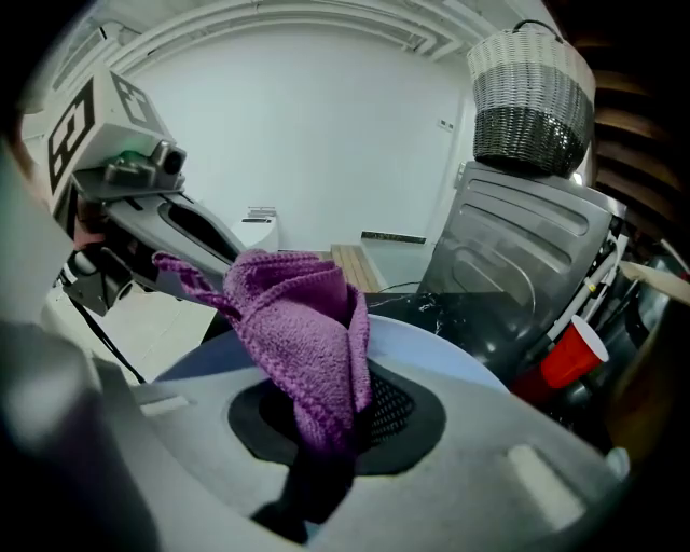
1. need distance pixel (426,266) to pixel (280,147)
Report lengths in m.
1.825 metres
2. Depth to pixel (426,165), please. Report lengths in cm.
150.6 centimetres
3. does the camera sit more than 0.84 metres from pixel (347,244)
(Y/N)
Y
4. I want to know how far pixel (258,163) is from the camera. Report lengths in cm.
131.7 centimetres
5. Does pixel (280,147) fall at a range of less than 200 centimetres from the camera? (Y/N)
Y
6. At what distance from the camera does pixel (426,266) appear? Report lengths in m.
1.515 metres
